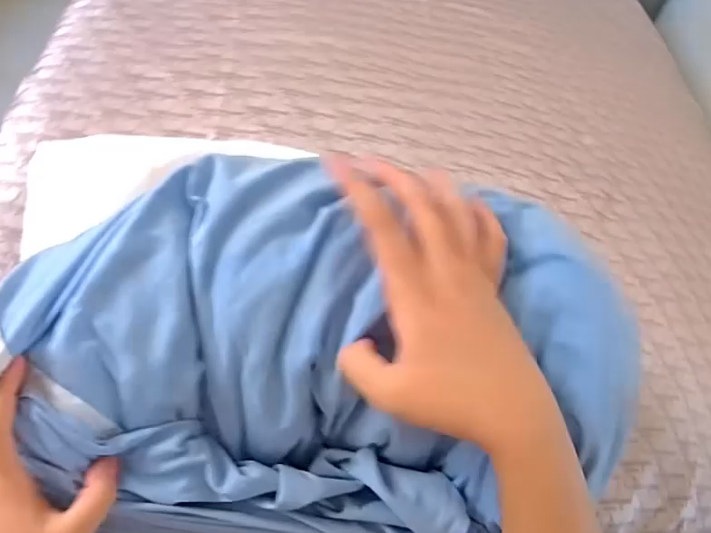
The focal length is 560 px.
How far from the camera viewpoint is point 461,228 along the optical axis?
32.1 centimetres

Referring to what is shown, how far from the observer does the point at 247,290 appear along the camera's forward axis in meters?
0.30

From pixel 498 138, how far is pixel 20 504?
2.131 ft

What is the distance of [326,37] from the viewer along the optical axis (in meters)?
0.69

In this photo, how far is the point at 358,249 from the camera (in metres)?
0.31

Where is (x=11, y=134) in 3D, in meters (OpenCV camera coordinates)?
(-0.346, -0.146, 0.489)

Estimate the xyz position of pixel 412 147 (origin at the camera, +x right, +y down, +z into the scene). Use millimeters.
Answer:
(70, -135, 633)

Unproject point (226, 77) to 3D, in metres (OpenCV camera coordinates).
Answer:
(-0.138, -0.219, 0.605)

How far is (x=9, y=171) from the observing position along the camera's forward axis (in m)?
0.47

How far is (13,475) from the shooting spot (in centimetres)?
25.3

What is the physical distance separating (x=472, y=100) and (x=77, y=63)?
1.624ft

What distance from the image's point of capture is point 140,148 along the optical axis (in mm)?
502

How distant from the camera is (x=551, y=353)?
32.7cm

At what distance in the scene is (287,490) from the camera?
309 millimetres

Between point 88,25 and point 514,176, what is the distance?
0.56m
